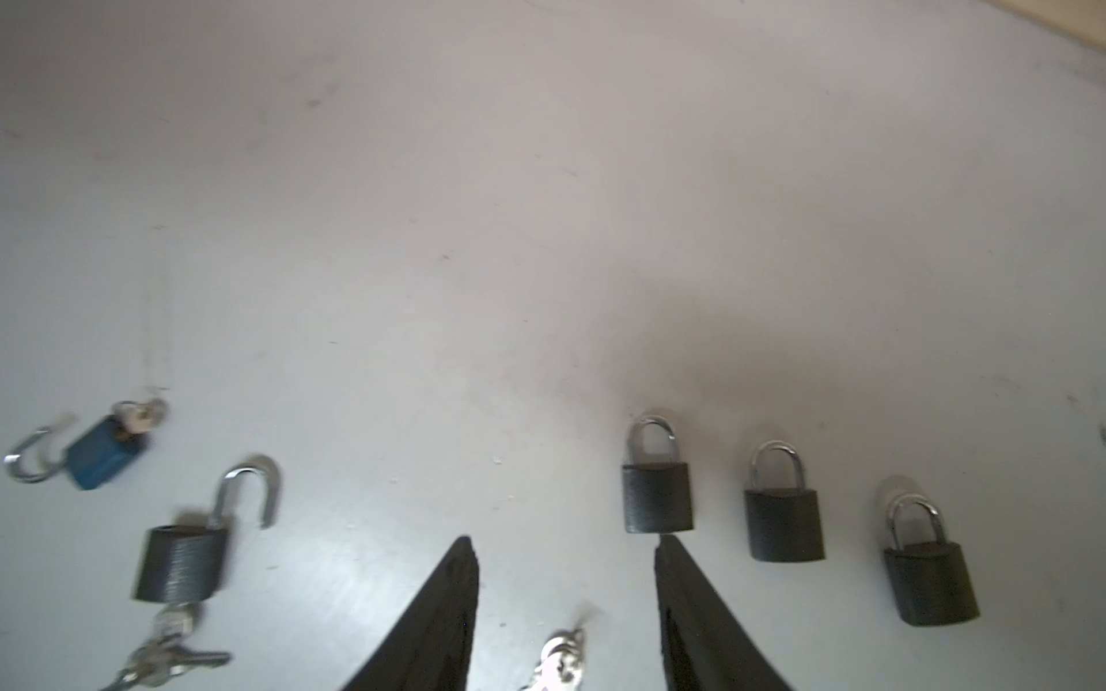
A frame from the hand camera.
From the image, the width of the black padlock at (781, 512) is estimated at 3.3 cm.
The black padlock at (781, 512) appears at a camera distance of 18.0 cm.
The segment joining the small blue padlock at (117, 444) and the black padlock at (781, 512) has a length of 32.7 cm.
